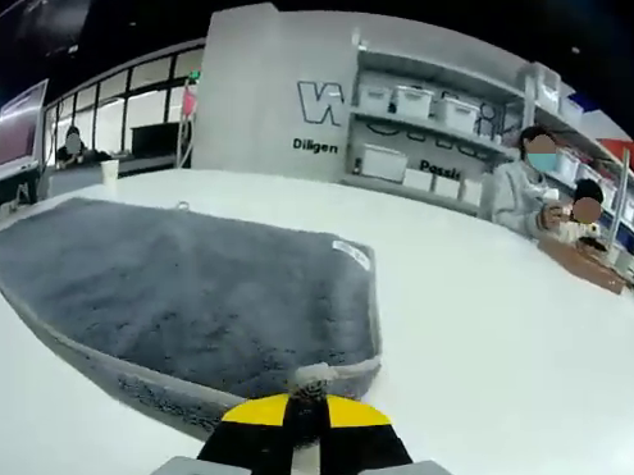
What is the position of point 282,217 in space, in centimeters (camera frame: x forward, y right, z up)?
(49.5, -6.3, 3.8)

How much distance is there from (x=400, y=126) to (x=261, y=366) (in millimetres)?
2714

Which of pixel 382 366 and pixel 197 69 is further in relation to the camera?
pixel 197 69

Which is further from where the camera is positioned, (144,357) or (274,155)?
(274,155)

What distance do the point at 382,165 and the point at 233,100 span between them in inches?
66.90

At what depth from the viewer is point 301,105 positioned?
2556 mm

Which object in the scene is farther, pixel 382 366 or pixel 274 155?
pixel 274 155

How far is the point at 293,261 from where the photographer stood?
0.925 feet

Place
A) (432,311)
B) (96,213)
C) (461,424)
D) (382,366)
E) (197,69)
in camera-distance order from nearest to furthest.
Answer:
(461,424), (382,366), (432,311), (96,213), (197,69)

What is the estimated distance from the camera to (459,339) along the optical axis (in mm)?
207

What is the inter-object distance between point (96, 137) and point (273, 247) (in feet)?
18.310

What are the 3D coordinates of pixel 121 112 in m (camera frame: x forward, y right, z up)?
(3.395, -3.259, 2.322)

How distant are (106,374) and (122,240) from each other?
0.236 metres

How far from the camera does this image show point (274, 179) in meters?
0.984

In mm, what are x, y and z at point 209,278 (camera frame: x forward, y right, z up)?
(225, -95, -35)

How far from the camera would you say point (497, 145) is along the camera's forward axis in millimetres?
1733

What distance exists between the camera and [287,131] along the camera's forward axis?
2.651 m

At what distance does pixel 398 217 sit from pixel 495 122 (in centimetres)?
251.5

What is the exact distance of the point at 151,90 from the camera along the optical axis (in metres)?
3.219

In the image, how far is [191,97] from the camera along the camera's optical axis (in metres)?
2.416

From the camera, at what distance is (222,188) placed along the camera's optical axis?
0.730 m

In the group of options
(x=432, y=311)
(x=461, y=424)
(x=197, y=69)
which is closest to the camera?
(x=461, y=424)

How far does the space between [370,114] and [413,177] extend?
629 mm
